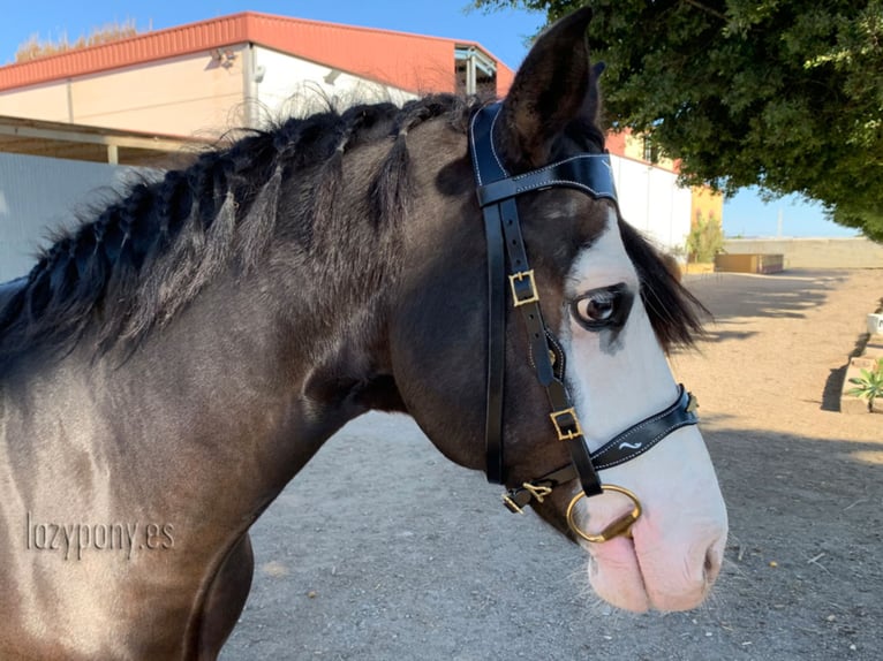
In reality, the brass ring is 3.1 inches wide.
